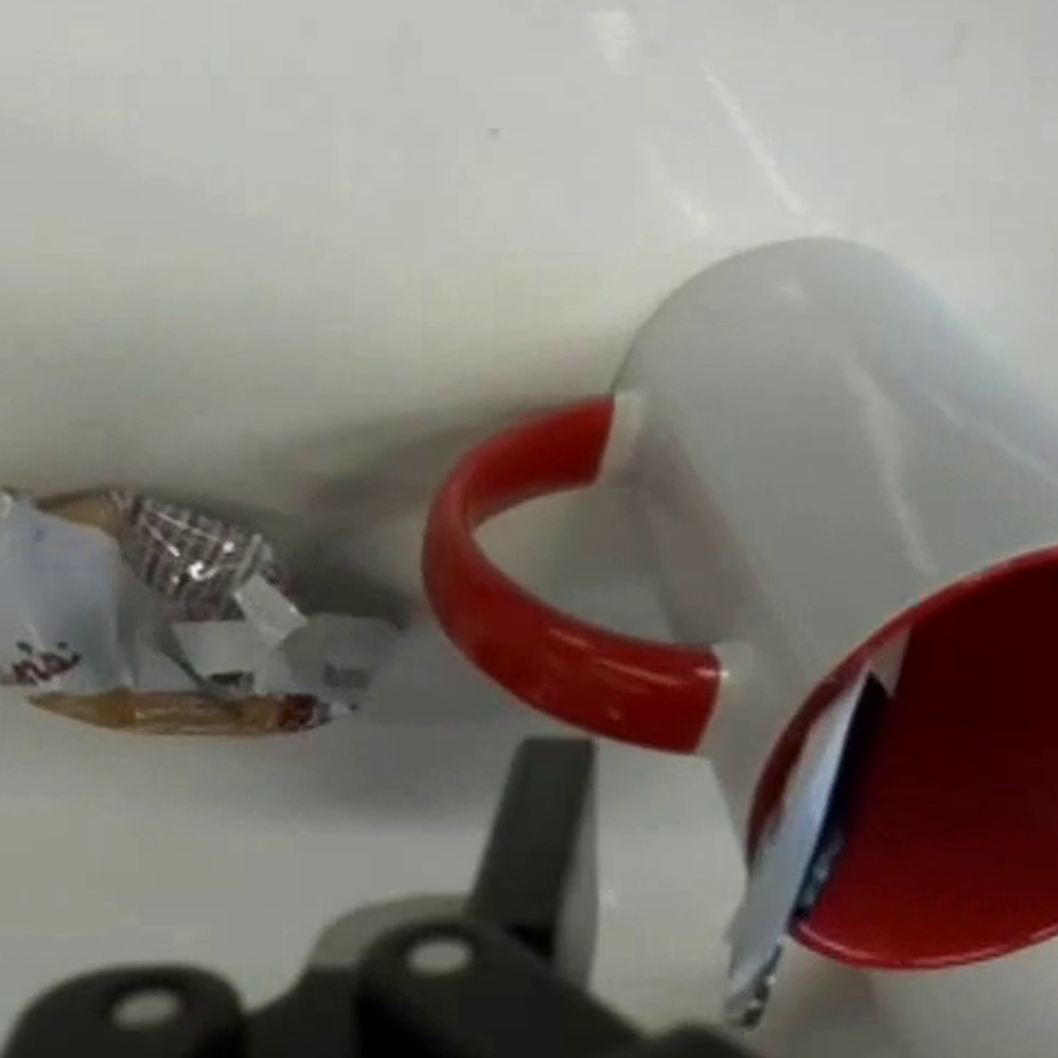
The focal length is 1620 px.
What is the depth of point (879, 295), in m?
0.292
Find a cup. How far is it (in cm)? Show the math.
Location: (877, 505)
Opposite edges: (716, 771), (1046, 410)
Span in the image = √((1046 − 716)² + (771 − 410)²) = 489 px
Real span ≈ 7.7 cm
Distance = focal length × real span ÷ span in the image = 1620 × 7.7 ÷ 489 = 25.5 cm
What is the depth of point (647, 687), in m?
0.234
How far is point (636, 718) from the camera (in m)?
0.236
